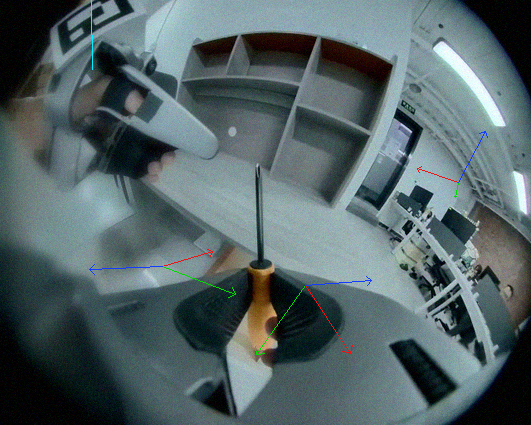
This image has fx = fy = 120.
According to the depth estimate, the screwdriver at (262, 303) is 10.1cm from the camera.
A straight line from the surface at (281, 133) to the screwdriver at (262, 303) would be 57.8cm long.
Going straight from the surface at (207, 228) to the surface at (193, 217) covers 3.7cm.
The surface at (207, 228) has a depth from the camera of 19.8cm.
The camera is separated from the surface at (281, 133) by 49.1cm.
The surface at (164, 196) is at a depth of 22.6cm.
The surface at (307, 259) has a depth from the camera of 19.5cm.
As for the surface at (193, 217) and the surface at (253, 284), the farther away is the surface at (193, 217).
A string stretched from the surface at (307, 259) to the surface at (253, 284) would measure 12.6cm.
